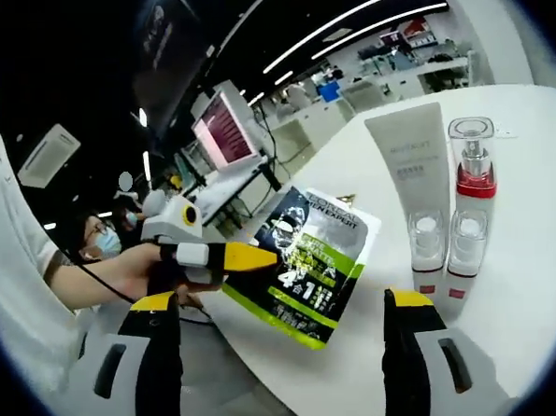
Input: How far is the sachet at (x=312, y=263) from where the picture was taken? Measure in centimeters.
Output: 18.2
Input: Please compute the straight-line distance between the sachet at (x=312, y=263) and the white tube at (x=410, y=170). Measure in centimeters.
Output: 12.1
Input: Give me the range from the camera to the spot at (x=185, y=246). Measure in centimeters.
Output: 18.0
Input: The spot at (x=306, y=113) is how far from the spot at (x=174, y=256)? Measure in centimeters.
Output: 310.0
Input: Are the camera and the white tube at (x=410, y=170) separated by more than 29 cm?
Output: Nope
Input: camera to the spot at (x=335, y=342) distance pls
Measure in centimeters.
Output: 18.3
Input: How far away does the spot at (x=174, y=256) sit from the point where this was shot? Measure in centimeters.
Output: 18.7
Input: Figure out whether the spot at (x=396, y=206) or the spot at (x=306, y=113) is nearer the camera.
Output: spot at (x=396, y=206)
